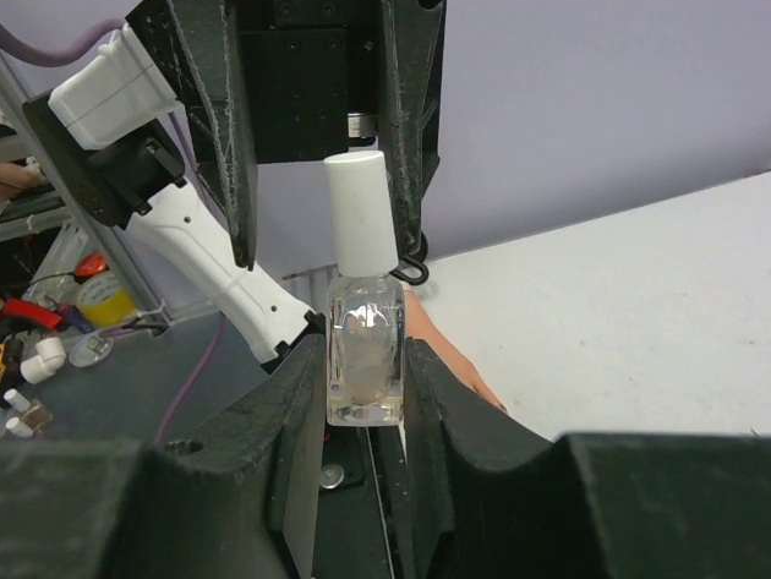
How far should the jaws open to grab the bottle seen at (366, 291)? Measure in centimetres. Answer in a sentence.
The true width of the bottle seen at (366, 291) is 1.8 centimetres.
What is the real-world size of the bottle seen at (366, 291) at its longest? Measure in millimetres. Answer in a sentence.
Measured end to end, the bottle seen at (366, 291) is approximately 69 millimetres.
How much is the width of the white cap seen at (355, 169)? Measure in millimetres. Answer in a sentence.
Width-wise, the white cap seen at (355, 169) comes in at 15 millimetres.
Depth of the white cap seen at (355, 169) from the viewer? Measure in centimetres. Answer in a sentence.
From where the picture was taken, the white cap seen at (355, 169) is about 12.6 centimetres away.
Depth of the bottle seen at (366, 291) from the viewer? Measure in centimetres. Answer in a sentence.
The range from the camera to the bottle seen at (366, 291) is 13.4 centimetres.
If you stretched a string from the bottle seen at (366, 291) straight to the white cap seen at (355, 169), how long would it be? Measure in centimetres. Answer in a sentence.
The direct distance between the bottle seen at (366, 291) and the white cap seen at (355, 169) works out to 3.0 centimetres.
